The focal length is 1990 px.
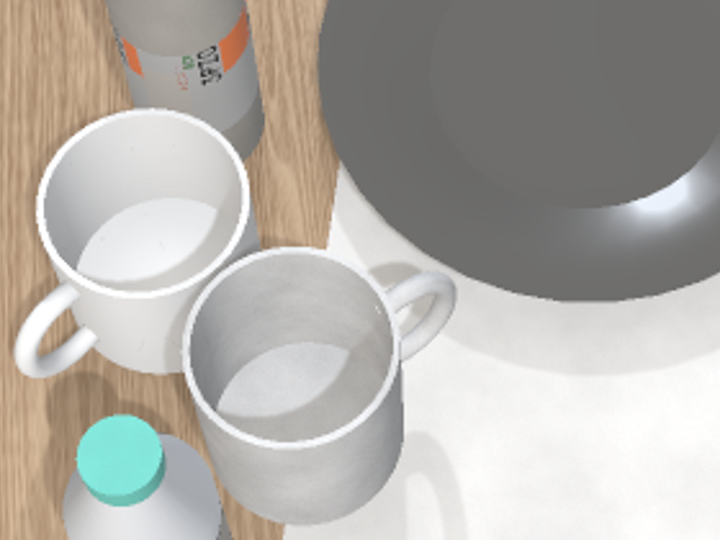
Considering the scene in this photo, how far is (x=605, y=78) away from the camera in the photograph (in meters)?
0.983

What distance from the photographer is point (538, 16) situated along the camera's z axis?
3.276ft

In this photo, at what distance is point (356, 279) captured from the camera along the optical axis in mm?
842

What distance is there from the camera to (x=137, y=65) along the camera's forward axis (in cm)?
88.7

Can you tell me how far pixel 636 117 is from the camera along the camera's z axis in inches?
38.32

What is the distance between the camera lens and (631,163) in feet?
3.160

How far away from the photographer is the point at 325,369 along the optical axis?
3.035ft
